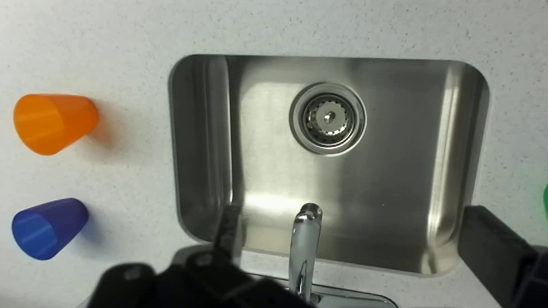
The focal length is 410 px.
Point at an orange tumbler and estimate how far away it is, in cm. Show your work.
Pixel: (51, 121)
Edge pixels: (57, 94), (57, 153)
Size in pixels = 153 − 94 = 59 px
True size ≈ 7.3 cm
Depth = focal length × true size ÷ size in pixels = 410 × 7.3 ÷ 59 = 50.7 cm
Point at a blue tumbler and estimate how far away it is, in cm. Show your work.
Pixel: (50, 227)
Edge pixels: (34, 206), (67, 244)
Size in pixels = √((67 − 34)² + (244 − 206)²) = 50 px
True size ≈ 6.9 cm
Depth = focal length × true size ÷ size in pixels = 410 × 6.9 ÷ 50 = 56.6 cm
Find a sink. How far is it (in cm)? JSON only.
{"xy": [408, 149], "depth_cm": 61.7}
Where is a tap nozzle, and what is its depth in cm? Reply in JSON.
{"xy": [304, 244], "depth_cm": 38.3}
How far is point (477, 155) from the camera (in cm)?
46.8
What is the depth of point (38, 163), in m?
0.63
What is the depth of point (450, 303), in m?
0.52
